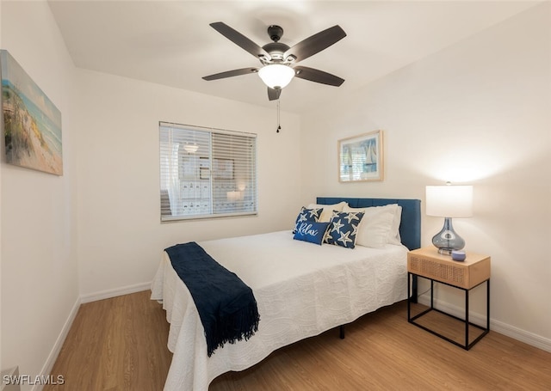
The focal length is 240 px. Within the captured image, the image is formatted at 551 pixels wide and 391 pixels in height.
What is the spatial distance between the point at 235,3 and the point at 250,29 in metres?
0.28

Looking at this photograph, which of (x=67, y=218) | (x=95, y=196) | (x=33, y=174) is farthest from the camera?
(x=95, y=196)

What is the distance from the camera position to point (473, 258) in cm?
202

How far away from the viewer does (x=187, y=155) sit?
3363 mm

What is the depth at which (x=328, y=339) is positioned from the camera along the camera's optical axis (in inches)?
79.1

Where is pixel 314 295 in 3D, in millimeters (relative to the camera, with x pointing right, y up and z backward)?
(293, -748, -1805)

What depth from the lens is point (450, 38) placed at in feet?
7.24

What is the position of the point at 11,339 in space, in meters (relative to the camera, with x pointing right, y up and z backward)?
(-1.31, -0.72, -1.20)

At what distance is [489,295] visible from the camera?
6.88ft

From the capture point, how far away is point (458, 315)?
2.30 m

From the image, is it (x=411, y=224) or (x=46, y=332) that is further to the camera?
(x=411, y=224)

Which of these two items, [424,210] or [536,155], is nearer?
[536,155]

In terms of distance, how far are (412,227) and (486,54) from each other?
1.68 meters

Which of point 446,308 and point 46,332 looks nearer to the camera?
point 46,332

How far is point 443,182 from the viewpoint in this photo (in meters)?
2.41

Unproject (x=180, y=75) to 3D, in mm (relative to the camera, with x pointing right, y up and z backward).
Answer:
(-1122, 1421, -2842)

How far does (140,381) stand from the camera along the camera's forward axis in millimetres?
1580

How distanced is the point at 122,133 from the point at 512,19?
394 centimetres

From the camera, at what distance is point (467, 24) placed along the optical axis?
6.64 ft

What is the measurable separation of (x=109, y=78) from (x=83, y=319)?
8.61 feet

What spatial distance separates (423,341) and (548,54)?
2.39 meters

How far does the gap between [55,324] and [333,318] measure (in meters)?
2.15

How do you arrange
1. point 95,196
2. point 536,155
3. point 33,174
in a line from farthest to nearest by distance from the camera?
point 95,196, point 536,155, point 33,174
